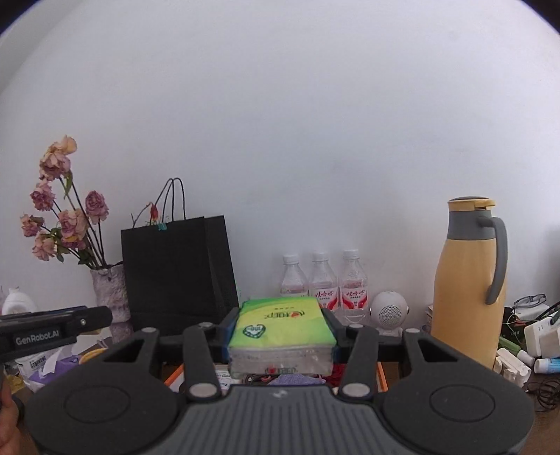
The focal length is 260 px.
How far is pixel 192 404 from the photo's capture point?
5.0cm

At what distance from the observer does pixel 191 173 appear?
0.60 meters

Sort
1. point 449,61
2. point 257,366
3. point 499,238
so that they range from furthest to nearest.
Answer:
point 449,61 → point 499,238 → point 257,366

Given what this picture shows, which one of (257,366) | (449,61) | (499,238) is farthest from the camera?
(449,61)

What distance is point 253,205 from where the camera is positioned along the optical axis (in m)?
0.58

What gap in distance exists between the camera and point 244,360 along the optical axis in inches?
3.86

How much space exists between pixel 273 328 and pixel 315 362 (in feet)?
0.08

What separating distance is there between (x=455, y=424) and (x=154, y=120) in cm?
79.5

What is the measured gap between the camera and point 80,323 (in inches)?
4.98

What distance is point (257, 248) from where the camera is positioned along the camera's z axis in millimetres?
595

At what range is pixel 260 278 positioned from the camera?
60.4 cm

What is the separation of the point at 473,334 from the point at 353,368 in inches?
15.39

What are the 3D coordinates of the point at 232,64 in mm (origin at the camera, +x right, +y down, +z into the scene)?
(-128, -492, 540)

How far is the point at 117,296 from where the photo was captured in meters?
0.57

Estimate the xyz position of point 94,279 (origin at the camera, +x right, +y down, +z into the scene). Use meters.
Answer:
(-0.493, 0.071, 0.555)

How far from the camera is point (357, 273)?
518mm

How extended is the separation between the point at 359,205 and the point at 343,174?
7.8 centimetres

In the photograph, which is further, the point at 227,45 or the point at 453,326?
the point at 227,45

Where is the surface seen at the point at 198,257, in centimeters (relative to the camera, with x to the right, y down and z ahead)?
(-16.3, 1.0, 49.7)

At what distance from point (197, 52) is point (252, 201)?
0.48m

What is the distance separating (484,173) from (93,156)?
1.14m

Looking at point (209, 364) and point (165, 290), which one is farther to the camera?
point (165, 290)

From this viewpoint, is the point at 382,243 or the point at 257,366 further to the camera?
the point at 382,243
